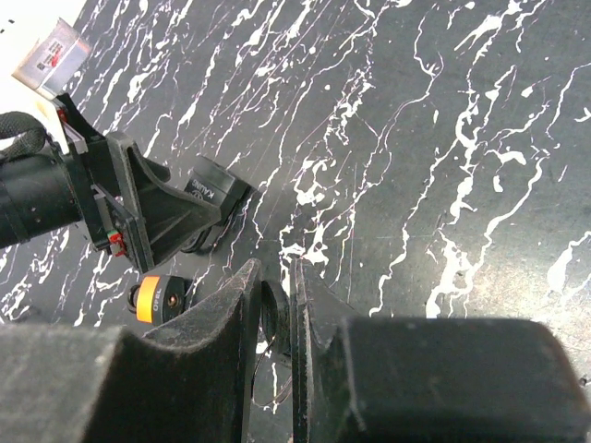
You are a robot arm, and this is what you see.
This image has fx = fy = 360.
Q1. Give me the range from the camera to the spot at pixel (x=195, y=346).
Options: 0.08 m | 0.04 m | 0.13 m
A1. 0.04 m

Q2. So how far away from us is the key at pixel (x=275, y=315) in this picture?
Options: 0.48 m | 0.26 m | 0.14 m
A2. 0.14 m

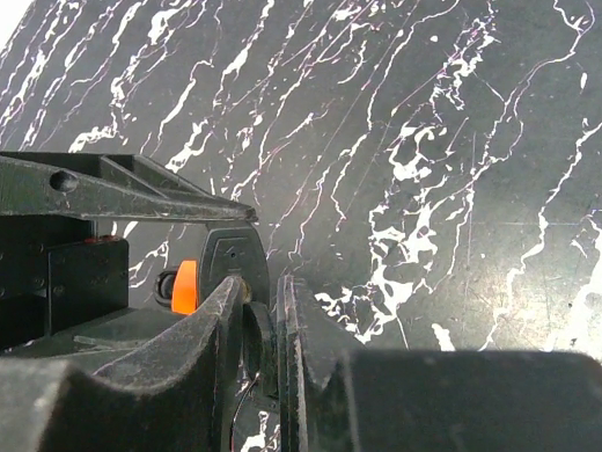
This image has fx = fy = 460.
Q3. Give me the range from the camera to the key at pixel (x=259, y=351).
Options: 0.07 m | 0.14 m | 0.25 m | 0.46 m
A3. 0.14 m

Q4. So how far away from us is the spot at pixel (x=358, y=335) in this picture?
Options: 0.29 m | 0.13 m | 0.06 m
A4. 0.29 m

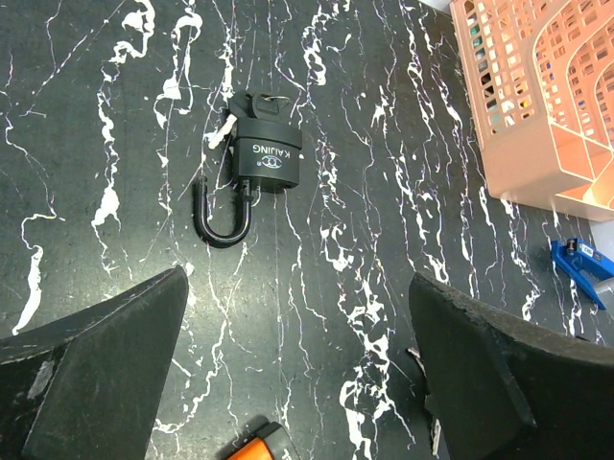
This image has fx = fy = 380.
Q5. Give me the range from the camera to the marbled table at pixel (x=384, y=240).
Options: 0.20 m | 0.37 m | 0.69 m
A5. 0.37 m

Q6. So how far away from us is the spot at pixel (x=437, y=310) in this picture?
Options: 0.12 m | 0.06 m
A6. 0.12 m

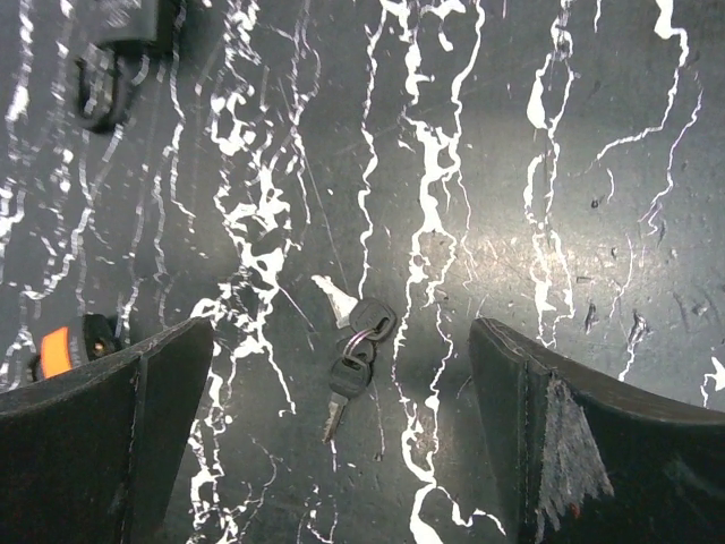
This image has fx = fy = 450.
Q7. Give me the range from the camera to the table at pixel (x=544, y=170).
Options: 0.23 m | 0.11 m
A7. 0.23 m

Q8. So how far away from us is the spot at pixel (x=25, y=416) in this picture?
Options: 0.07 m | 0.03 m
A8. 0.07 m

